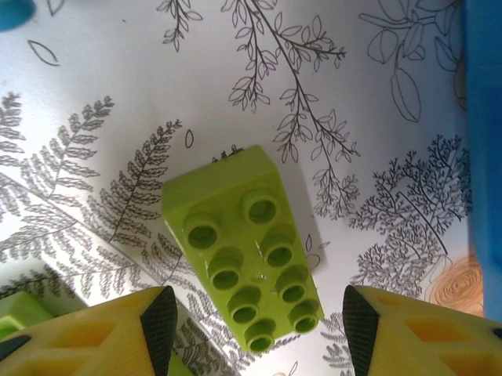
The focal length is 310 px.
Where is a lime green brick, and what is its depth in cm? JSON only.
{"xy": [243, 251], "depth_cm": 8.4}
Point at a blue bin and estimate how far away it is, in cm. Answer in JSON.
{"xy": [482, 157], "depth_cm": 8.2}
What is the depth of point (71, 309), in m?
0.104
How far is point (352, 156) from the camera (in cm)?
10.3
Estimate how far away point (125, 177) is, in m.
0.088
